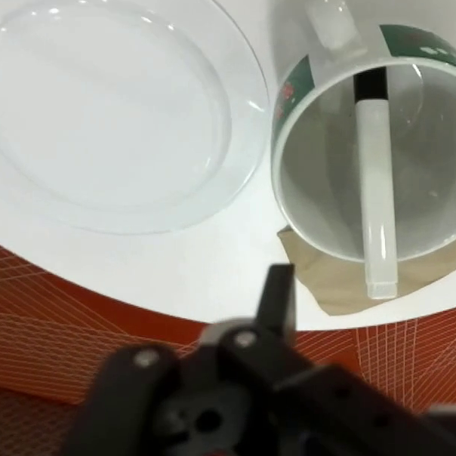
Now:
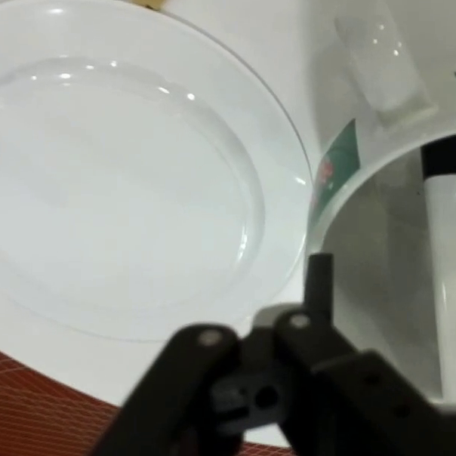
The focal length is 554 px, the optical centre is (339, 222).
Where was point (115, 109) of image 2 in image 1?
[114, 38]
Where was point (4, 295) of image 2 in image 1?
[7, 192]
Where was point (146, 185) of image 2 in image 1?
[136, 102]
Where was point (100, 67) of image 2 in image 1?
[101, 3]
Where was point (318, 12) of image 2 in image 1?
out of view
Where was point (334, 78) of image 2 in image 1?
[289, 22]
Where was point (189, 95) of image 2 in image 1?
[175, 30]
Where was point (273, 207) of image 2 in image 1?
[238, 124]
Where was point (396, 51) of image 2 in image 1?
[340, 8]
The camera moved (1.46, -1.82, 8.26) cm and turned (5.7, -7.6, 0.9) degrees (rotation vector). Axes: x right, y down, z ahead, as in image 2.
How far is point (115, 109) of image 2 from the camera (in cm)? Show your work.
In image 1: (114, 38)
Lens distortion: small
With the camera's turn undone = (114, 38) rotated by (-5.7, 7.6, -0.9) degrees = (198, 107)
Shift in x = 198 - 115 = 83 px
Pixels from centre = 198 - 339 = -141 px
Depth = (focal length * move right - pixels from centre * move ahead) / shift = (554 * 1.46 - (-141) * 8.26) / 83 = (808.84 - (-1164.66)) / 83 = 1973.5 / 83 = 23.8 cm
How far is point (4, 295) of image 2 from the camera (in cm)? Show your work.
In image 1: (7, 192)
Lens distortion: small
With the camera's turn undone = (7, 192) rotated by (-5.7, 7.6, -0.9) degrees = (100, 252)
Shift in x = 100 - 4 = 96 px
Pixels from centre = 100 - 339 = -239 px
Depth = (focal length * move right - pixels from centre * move ahead) / shift = (554 * 1.46 - (-239) * 8.26) / 96 = (808.84 - (-1974.14)) / 96 = 2782.98 / 96 = 29.0 cm
